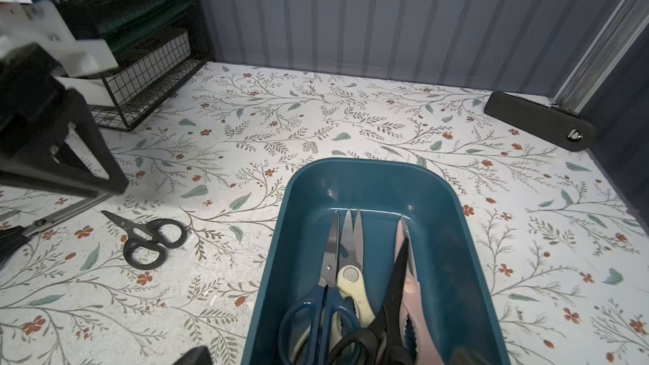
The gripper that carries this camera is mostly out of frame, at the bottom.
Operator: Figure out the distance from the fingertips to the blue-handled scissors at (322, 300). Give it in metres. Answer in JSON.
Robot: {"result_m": 0.133}
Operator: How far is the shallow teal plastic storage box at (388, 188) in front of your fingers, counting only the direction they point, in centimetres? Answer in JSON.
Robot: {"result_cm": 20.7}
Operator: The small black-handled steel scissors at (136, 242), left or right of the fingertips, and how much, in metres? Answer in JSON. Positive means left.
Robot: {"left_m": 0.218}
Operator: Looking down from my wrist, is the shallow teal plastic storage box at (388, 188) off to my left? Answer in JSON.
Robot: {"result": false}
